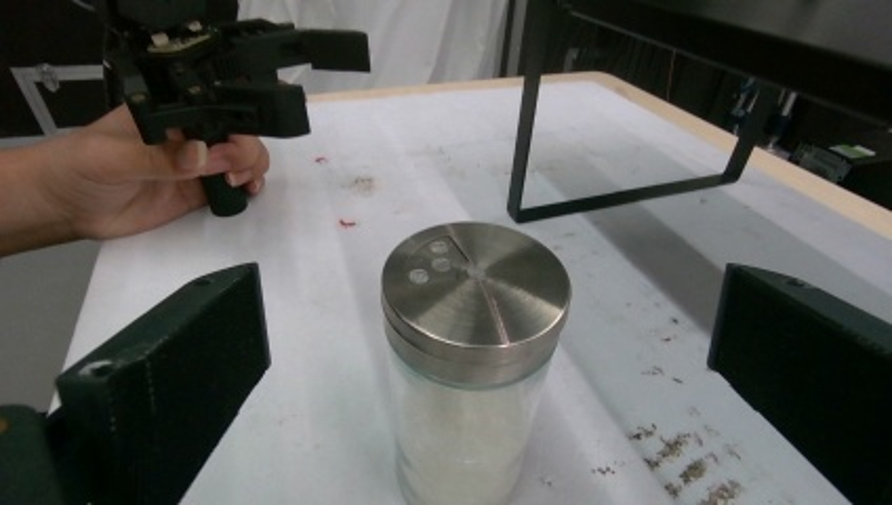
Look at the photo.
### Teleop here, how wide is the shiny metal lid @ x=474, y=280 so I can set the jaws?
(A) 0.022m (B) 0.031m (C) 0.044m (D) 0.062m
(C)

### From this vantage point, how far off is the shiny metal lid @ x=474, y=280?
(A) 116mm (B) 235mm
(A)

